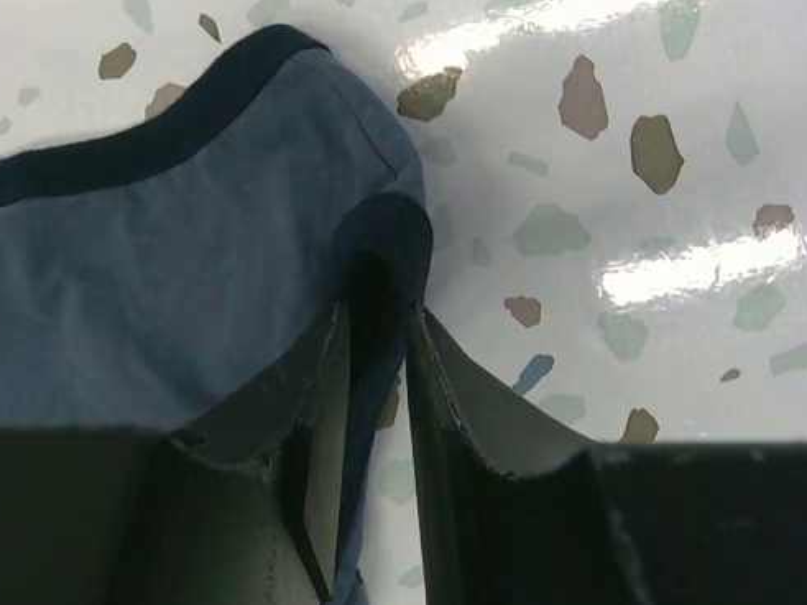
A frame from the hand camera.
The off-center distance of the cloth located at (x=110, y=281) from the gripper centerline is 8.4 cm left.
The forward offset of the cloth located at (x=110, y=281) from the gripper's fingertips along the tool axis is 3.9 cm.
